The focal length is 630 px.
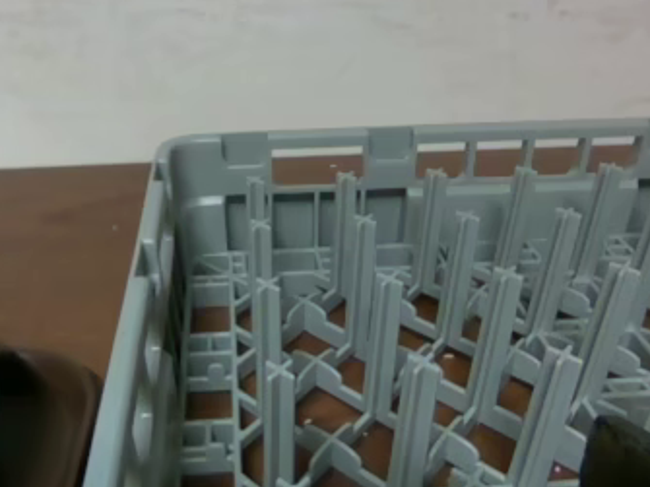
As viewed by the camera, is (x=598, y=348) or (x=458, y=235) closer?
(x=598, y=348)

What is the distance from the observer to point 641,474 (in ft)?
0.282

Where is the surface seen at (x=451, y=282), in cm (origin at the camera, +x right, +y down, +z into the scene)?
(6.9, 2.2, 36.0)

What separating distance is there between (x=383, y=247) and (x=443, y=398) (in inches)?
5.25

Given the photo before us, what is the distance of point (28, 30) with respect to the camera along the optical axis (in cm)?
52.5

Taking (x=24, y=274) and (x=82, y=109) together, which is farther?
(x=82, y=109)

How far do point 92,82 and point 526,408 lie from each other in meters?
0.451

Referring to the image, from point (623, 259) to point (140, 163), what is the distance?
0.422 meters

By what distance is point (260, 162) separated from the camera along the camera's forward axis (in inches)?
16.03

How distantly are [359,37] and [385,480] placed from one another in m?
0.412

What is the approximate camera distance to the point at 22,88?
0.549 m

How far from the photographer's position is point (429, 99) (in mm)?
618

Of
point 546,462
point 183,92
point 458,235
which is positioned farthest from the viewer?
point 183,92

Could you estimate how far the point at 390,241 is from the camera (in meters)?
0.439

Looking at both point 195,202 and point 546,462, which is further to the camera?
point 195,202

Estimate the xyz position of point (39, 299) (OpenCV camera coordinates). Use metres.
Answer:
(-0.192, 0.038, 0.406)

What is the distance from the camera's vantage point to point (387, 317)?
0.298 meters

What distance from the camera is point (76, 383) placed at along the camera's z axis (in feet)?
1.097

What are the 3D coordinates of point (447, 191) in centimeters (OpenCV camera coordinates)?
(8.1, -3.5, 43.5)

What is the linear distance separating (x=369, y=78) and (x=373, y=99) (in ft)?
0.071

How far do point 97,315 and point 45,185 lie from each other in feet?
0.708

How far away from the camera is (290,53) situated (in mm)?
574

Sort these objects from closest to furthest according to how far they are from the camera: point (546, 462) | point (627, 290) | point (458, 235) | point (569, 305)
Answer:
point (546, 462) < point (627, 290) < point (458, 235) < point (569, 305)
